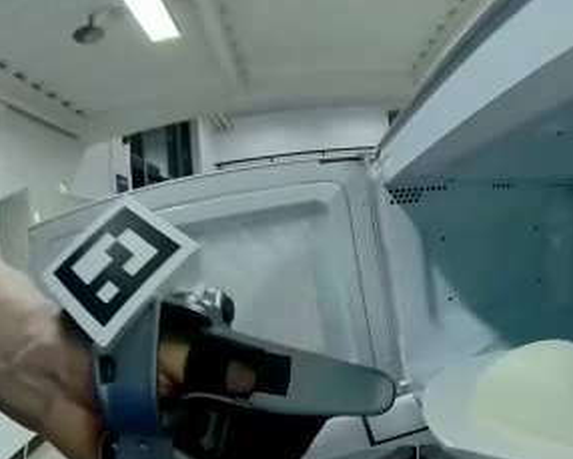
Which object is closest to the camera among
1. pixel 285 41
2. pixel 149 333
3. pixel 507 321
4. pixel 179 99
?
pixel 149 333

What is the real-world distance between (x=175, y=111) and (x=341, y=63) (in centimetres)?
179.2

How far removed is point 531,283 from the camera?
0.251 m

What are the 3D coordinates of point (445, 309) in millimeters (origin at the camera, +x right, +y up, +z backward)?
(147, -74, -249)

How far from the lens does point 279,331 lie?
0.890ft

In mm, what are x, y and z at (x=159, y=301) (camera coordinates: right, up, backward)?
(-55, -28, -132)

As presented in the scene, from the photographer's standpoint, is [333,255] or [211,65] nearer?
[333,255]

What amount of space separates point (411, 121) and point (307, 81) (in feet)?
11.450

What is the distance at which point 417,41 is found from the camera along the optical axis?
2547 millimetres

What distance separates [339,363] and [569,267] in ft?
1.037

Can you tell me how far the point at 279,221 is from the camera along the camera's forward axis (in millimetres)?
271

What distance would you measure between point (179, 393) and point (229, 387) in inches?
0.96

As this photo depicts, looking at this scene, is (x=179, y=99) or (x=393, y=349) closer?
(x=393, y=349)

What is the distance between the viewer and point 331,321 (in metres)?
0.264

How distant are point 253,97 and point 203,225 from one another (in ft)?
11.288

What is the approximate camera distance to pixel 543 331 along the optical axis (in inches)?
8.94

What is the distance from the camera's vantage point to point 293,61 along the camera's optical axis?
120.17 inches

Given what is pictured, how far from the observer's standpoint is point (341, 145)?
4539 mm

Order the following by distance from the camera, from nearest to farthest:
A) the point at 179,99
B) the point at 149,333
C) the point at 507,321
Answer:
1. the point at 149,333
2. the point at 507,321
3. the point at 179,99

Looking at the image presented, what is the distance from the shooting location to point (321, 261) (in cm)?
26.6

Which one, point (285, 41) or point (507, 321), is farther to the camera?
point (285, 41)

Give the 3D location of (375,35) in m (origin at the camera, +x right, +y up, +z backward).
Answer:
(0.642, 1.794, -2.561)

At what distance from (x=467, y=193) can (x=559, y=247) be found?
14.7 centimetres
